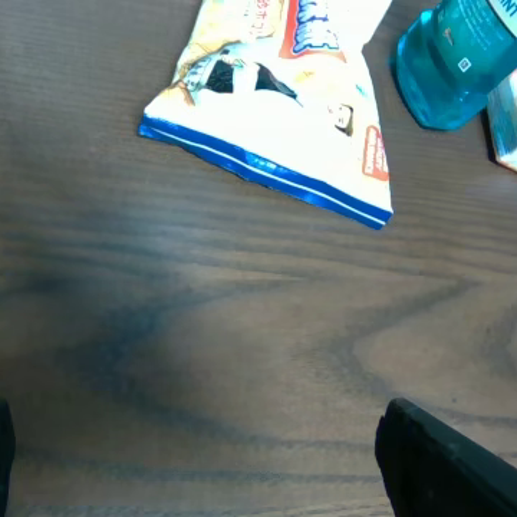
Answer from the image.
[request] In your own frame, how far and which ways do you need to move to touch the bottle in centimetres? Roughly is fine.
[reply] 16 centimetres to the right, 7 centimetres up, 22 centimetres forward
